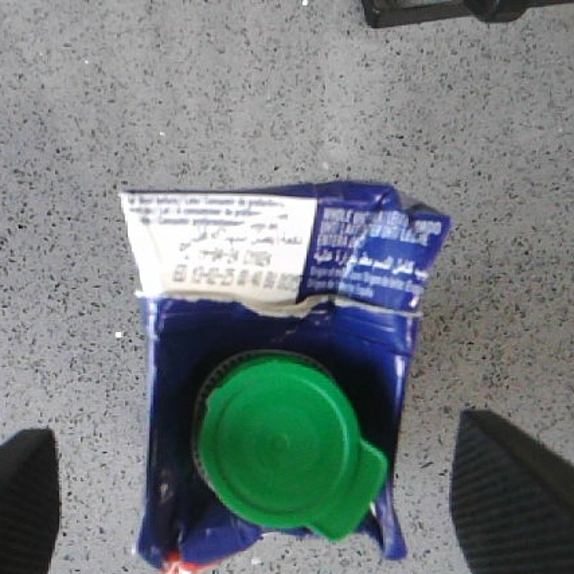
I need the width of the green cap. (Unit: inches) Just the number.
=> 1.5
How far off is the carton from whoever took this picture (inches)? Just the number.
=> 5.4
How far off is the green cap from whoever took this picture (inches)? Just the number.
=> 5.1
